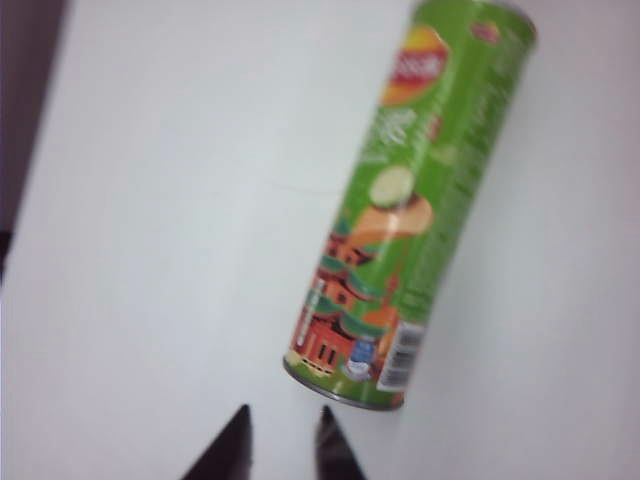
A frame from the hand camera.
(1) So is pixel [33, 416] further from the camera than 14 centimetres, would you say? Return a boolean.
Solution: True
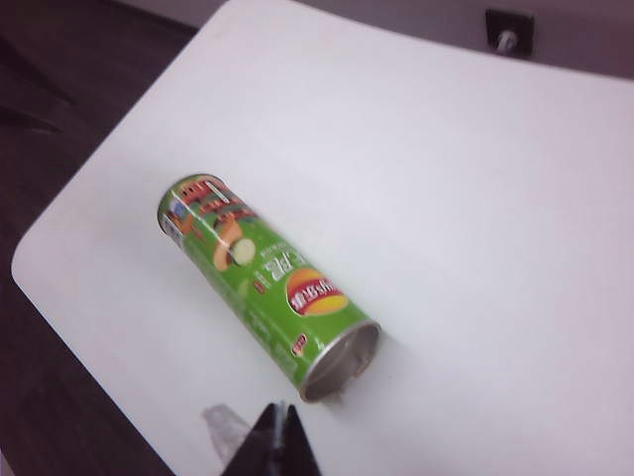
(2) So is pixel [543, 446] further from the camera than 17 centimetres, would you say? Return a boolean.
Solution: True
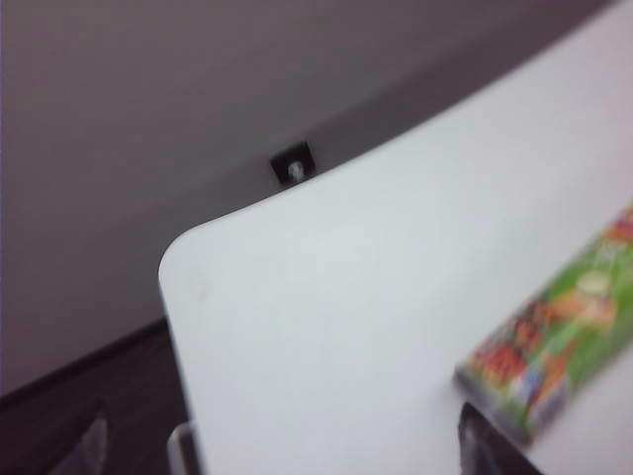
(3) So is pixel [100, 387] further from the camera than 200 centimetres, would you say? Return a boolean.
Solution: False
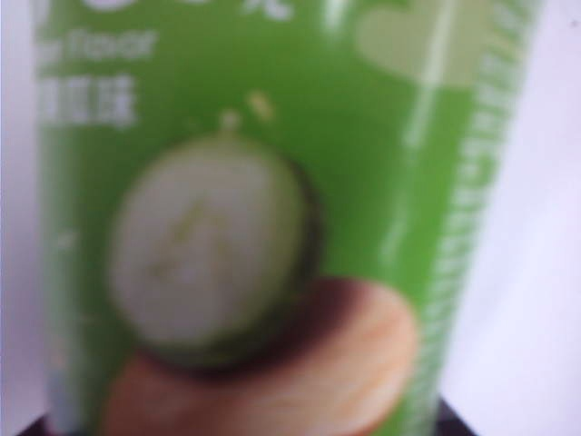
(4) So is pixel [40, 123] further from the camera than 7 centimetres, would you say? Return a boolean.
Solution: True
